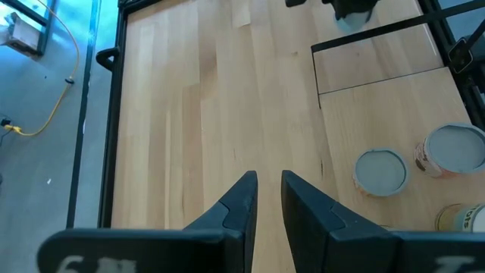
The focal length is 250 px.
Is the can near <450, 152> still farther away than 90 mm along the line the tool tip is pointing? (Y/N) Y.
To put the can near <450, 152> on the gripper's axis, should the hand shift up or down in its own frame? Down.
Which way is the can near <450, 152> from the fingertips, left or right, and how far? Right by 9.7 in.
